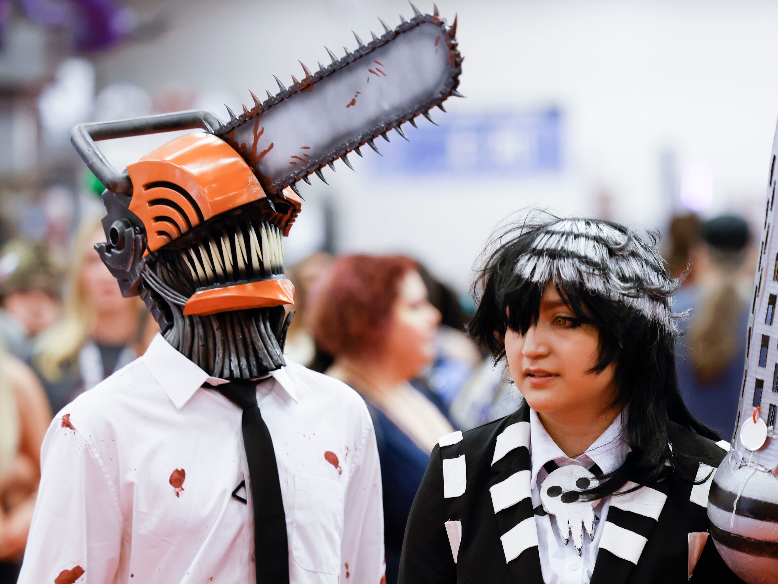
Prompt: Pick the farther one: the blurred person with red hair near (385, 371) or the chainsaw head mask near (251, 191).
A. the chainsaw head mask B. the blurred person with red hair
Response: B

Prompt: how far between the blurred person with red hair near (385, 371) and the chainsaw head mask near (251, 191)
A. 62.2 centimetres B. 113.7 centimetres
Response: B

